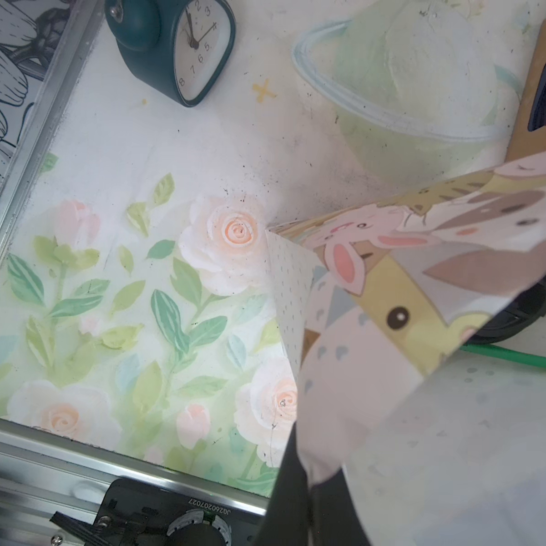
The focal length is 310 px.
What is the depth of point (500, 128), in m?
0.355
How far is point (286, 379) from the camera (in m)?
0.322
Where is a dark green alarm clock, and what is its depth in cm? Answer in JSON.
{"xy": [174, 37], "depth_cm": 21.6}
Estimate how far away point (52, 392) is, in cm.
28.1
